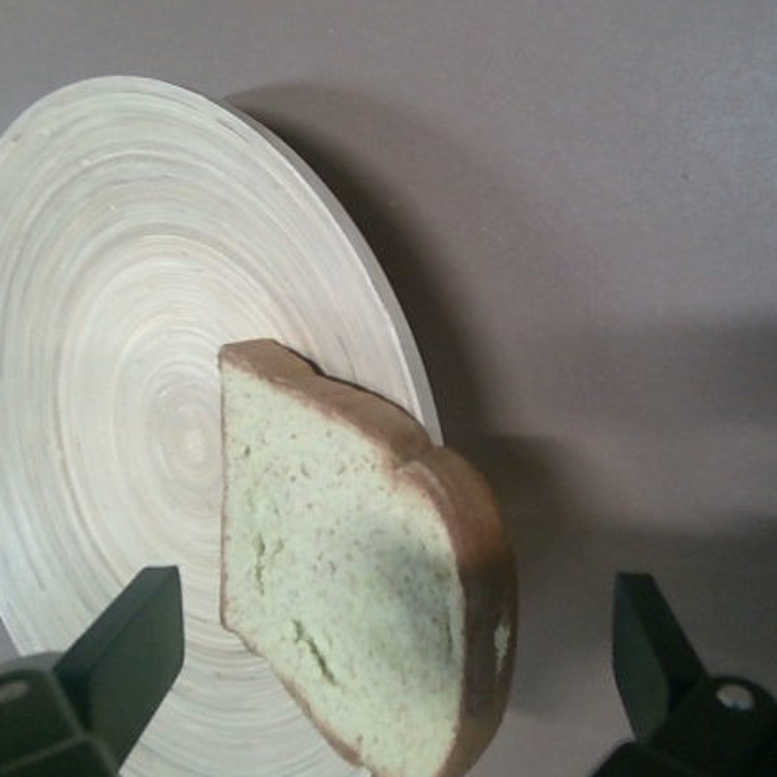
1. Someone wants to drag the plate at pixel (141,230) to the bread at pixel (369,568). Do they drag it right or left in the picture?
right
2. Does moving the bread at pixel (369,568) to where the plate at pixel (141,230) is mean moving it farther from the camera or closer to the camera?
farther
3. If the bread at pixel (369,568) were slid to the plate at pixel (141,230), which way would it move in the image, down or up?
up
